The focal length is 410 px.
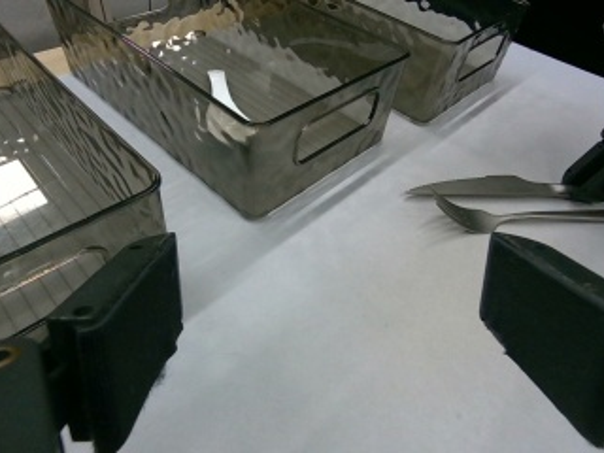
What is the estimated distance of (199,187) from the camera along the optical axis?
0.951 ft

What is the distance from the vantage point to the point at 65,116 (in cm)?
24.8

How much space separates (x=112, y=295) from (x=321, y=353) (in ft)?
0.528

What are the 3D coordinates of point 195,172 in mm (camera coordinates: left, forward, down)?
(76, 291, -38)

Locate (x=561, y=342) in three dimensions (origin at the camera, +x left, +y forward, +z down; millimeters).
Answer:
(-45, 71, 20)

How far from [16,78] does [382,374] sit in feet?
1.088

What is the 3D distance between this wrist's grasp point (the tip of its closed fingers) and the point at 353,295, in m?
0.134

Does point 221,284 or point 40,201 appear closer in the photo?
point 221,284

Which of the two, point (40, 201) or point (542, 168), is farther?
point (542, 168)

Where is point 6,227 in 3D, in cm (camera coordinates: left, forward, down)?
(17.9, 24.5, 0.1)

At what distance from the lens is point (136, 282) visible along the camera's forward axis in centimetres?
7.5

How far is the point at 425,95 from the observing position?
35.1 centimetres

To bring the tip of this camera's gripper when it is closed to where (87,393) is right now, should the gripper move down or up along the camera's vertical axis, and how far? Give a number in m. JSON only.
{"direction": "down", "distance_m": 0.019}

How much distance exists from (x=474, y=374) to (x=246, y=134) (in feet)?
0.579

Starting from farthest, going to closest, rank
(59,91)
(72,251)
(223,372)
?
(59,91)
(223,372)
(72,251)

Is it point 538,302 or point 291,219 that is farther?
point 291,219

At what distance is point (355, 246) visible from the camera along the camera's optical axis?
0.878ft

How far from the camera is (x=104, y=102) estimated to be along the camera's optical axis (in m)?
0.347

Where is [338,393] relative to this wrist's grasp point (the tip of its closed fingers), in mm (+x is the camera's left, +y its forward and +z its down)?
(-9, 88, 75)

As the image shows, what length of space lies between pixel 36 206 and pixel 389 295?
0.750 feet

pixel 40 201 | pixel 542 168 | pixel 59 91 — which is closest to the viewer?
pixel 59 91

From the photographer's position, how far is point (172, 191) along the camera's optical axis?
28.4cm

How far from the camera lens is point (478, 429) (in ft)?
0.644

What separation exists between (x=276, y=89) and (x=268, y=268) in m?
0.205

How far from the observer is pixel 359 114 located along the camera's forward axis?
1.074 feet

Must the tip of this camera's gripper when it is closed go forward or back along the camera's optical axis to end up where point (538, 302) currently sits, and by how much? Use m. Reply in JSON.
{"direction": "back", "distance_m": 0.038}

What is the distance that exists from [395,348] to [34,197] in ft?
0.799
